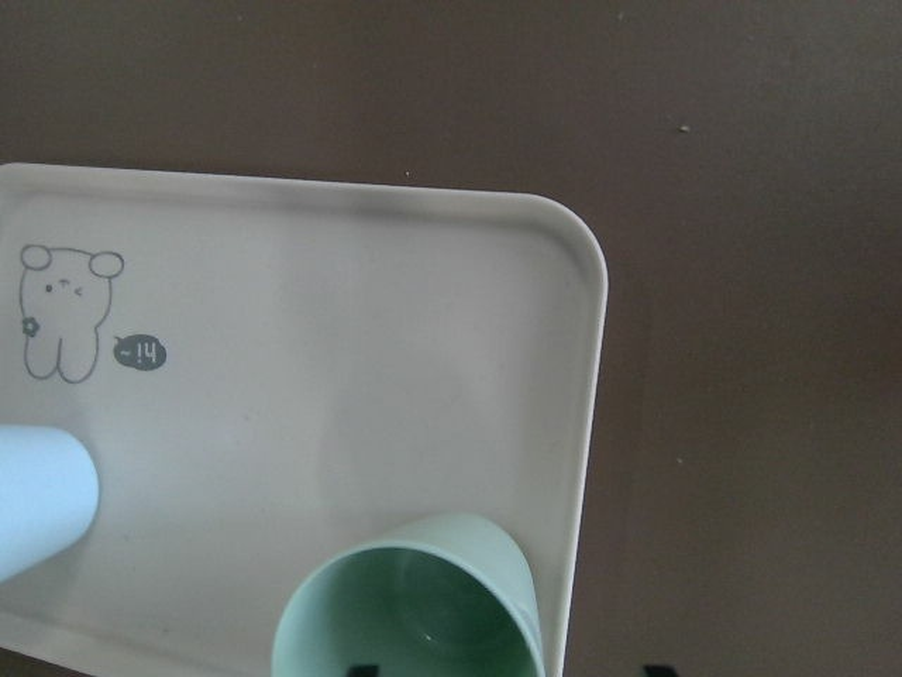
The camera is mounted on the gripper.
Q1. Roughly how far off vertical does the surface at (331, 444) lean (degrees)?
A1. 90 deg.

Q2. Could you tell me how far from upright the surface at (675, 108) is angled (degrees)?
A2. 90 deg.

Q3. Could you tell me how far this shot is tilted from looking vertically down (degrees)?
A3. 15 deg.

